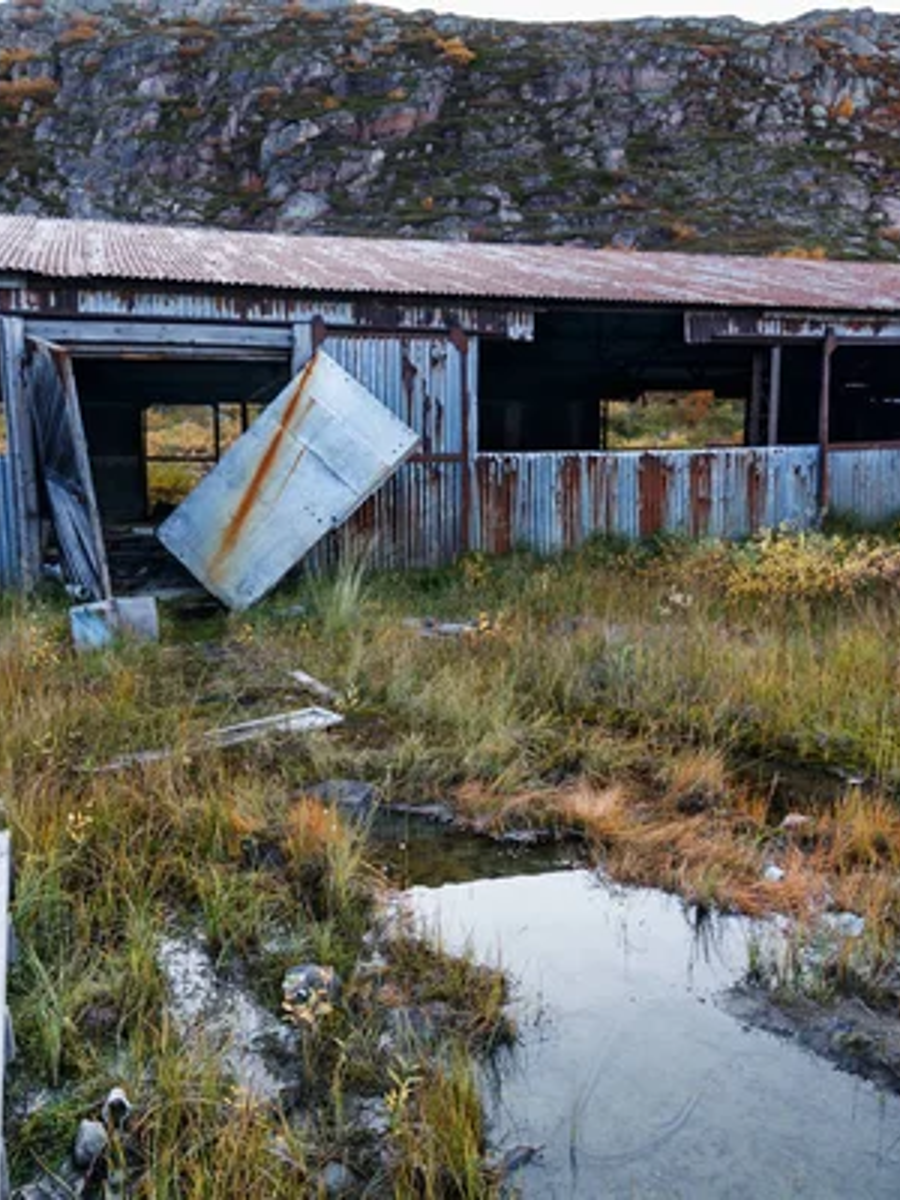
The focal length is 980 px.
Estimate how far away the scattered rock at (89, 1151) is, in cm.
274.2
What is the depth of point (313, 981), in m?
3.521
